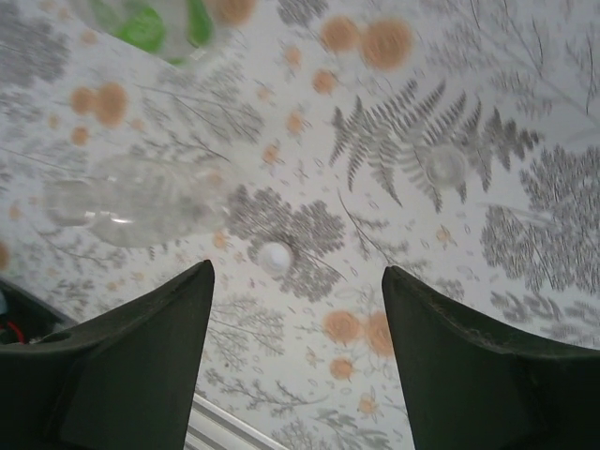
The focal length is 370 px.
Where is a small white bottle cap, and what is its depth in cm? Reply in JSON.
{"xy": [276, 257], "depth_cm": 32.1}
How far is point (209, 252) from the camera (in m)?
0.365
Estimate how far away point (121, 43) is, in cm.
38.4
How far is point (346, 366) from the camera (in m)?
0.325
